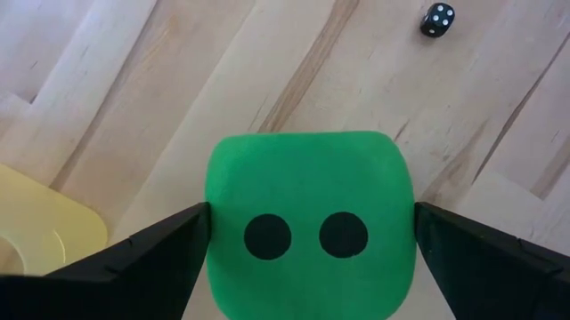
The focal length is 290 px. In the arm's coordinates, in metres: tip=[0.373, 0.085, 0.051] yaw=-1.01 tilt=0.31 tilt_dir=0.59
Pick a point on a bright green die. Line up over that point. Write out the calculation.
Bright green die: pixel (312, 252)
Spot straight below the gripper: (314, 212)
Error right in the picture ~ 0.000 m
Error up in the picture ~ -0.013 m
Picture right, in the arm's axes = (cos(yaw), sin(yaw)) = (cos(-1.01), sin(-1.01)) = (0.532, -0.847)
Picture up, in the arm's axes = (-sin(yaw), cos(yaw)) = (0.847, 0.532)
Move = error right * picture right + error up * picture up = 0.000 * (0.532, -0.847) + (-0.013) * (0.847, 0.532) = (-0.011, -0.007) m
Target = tip + move = (0.373, 0.085) + (-0.011, -0.007) = (0.362, 0.078) m
Distance to move = sqrt((-0.011)**2 + (-0.007)**2) = 0.013 m
Lined up already (within 0.02 m)? 0.013 < 0.02, so yes
